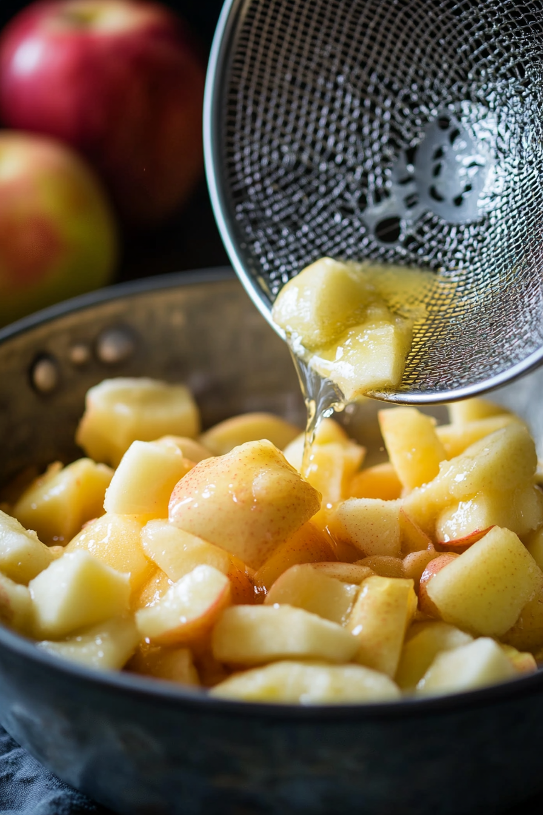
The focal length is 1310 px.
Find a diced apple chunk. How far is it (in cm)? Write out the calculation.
Location: (308, 684)
Endpoints: (216, 685), (397, 689)
Span in pixels = sqrt((397 - 216)**2 + (689 - 685)**2) = 181 px
Real span ~ 4.5 cm
Depth = focal length * real span / span in pixels = 1310 * 4.5 / 181 = 32.6 cm
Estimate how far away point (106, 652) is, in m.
0.347
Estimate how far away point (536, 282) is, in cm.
41.9
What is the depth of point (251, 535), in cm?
37.9
